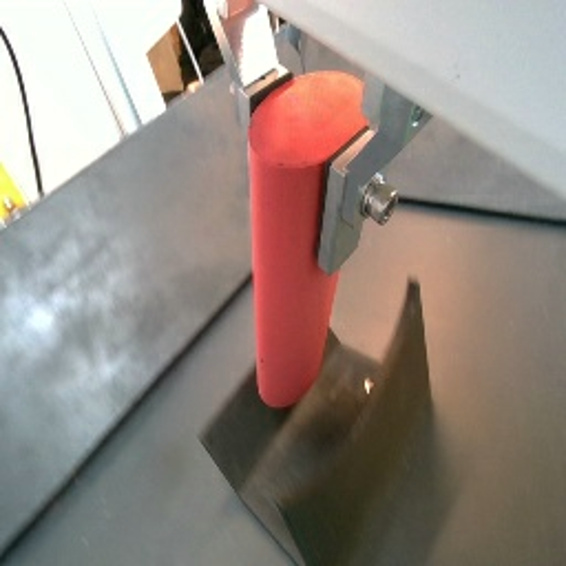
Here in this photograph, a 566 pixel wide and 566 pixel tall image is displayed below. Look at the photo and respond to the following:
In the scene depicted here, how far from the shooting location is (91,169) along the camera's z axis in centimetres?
40.1

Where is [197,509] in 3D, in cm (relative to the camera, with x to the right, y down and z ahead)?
(-5.7, 12.2, 24.9)

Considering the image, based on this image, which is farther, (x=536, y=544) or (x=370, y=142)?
(x=536, y=544)

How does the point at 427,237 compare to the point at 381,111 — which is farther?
the point at 427,237

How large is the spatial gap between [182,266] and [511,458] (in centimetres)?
32.1

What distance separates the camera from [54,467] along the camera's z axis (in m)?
0.301

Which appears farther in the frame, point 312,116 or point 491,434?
point 491,434

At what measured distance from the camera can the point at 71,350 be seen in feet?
1.096

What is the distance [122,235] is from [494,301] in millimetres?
364

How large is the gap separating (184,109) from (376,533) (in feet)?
1.399

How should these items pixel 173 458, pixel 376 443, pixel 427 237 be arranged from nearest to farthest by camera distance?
pixel 376 443 → pixel 173 458 → pixel 427 237

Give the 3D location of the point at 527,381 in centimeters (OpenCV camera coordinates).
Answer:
(16.2, 4.6, 22.1)

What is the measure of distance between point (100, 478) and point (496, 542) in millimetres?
297

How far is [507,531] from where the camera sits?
17.6 cm

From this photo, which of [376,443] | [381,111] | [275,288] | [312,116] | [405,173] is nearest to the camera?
[381,111]

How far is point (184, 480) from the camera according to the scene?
268mm

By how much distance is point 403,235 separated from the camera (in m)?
0.363

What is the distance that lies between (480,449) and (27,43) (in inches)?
22.36

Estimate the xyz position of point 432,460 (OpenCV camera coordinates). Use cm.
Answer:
(9.6, 8.1, 21.2)

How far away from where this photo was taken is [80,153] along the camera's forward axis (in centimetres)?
48.2

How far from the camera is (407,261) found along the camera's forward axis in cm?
33.5

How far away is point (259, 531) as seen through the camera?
22.3cm

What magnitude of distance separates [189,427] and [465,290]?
25.1 centimetres
